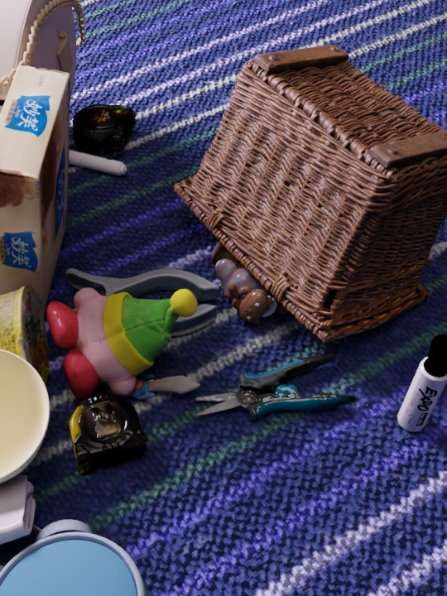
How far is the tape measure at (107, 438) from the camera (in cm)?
68.2
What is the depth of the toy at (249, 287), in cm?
77.9
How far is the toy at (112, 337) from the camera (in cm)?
70.2
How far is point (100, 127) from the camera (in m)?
0.924
